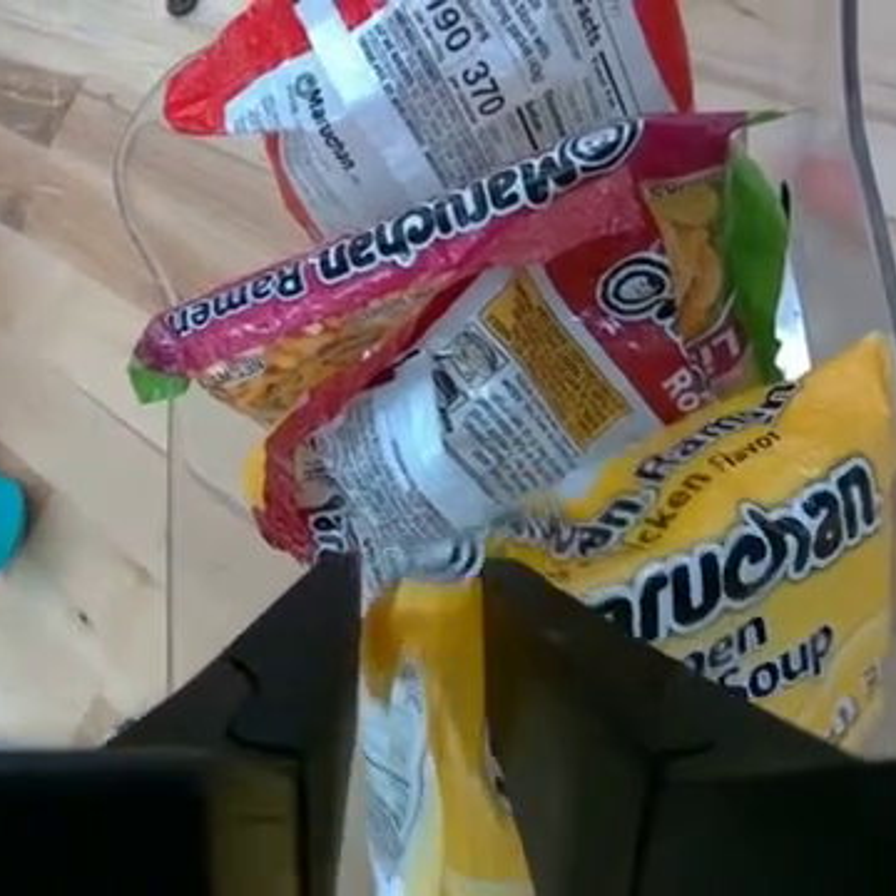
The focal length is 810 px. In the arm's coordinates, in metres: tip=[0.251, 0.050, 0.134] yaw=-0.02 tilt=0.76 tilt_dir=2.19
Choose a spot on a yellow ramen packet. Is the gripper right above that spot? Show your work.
Yellow ramen packet: at (720, 538)
Spot straight below the gripper: (423, 588)
Gap right in the picture ≈ 0.035 m
Gap up in the picture ≈ 0.008 m
Picture right, in the arm's axes = (cos(yaw), sin(yaw)) = (cos(-0.02), sin(-0.02)) = (1.000, -0.020)
Picture up, in the arm's axes = (-sin(yaw), cos(yaw)) = (0.020, 1.000)
Move = gap right · picture right + gap up · picture up = 0.035 · (1.000, -0.020) + 0.008 · (0.020, 1.000) = (0.035, 0.007) m
New position = tip + move = (0.251, 0.050) + (0.035, 0.007) = (0.286, 0.057) m
Distance to move = √(0.035² + 0.007²) = 0.036 m
Lined up (within 0.02 m)? 0.036 ≥ 0.02, so no
